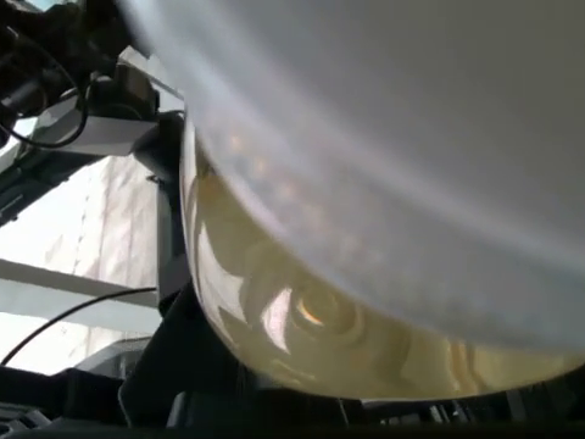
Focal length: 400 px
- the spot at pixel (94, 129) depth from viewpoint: 32.8 centimetres.
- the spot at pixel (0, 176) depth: 35.5 centimetres.
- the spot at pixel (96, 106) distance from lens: 32.1 centimetres.
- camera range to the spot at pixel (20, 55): 30.8 centimetres.
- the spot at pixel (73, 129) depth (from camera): 32.8 centimetres.
